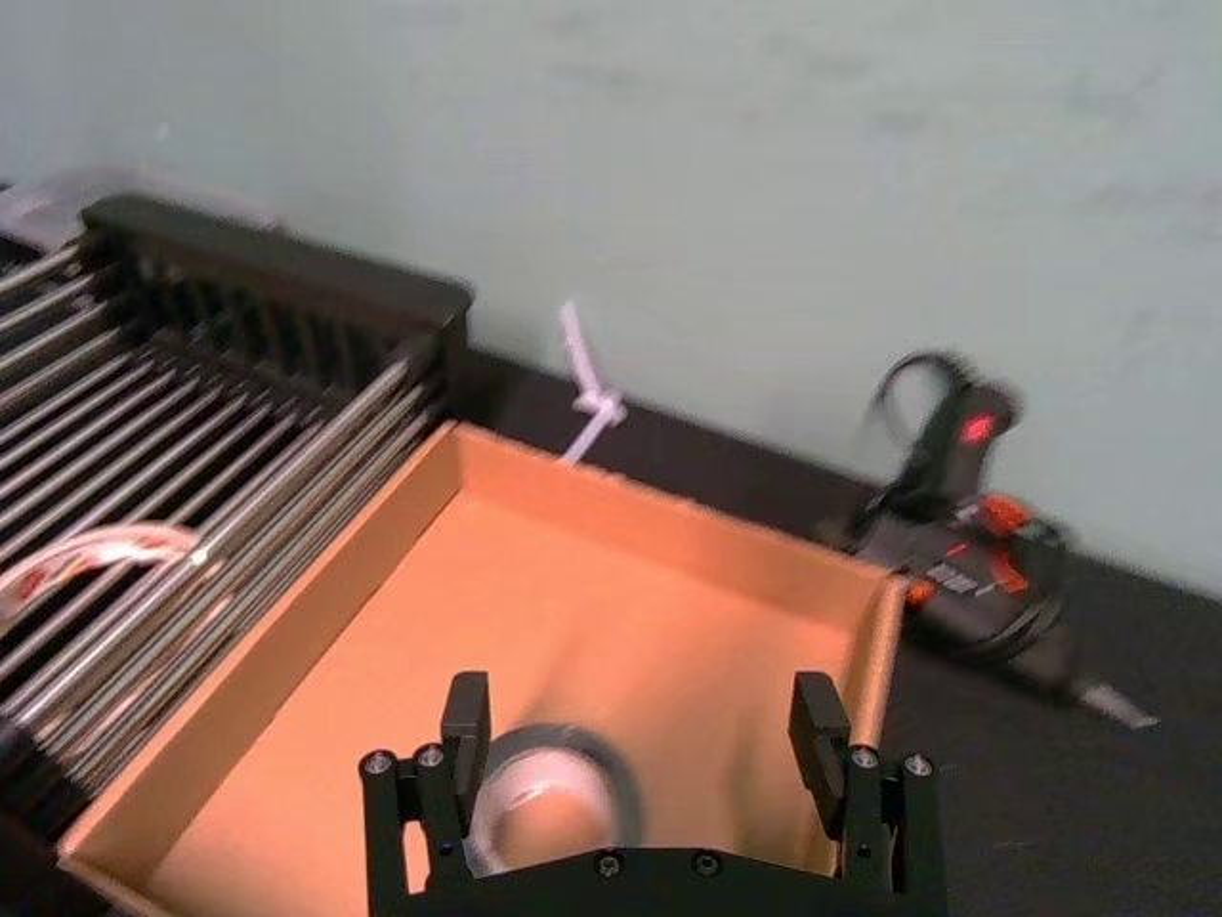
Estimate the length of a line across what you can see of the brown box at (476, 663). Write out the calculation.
Real size ≈ 23.6 cm
Endpoints: (197, 690), (899, 623)
Size in pixels = √((899 − 197)² + (690 − 623)²) = 705 px
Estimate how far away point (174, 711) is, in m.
0.23
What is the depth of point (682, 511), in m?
0.31
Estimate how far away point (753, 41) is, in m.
0.29
